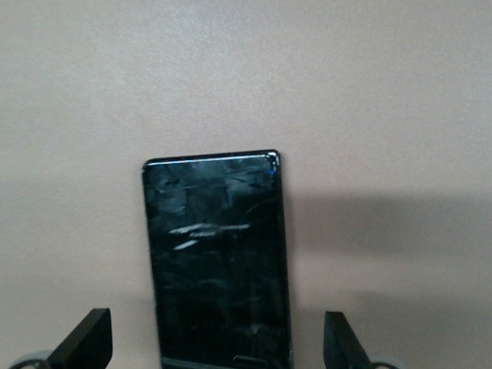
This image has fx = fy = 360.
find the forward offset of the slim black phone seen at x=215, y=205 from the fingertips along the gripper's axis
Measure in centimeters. approx. 2.9 centimeters
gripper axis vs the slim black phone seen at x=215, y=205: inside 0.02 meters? nope
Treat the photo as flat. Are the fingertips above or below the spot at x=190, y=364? above
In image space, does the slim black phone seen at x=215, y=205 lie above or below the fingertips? above
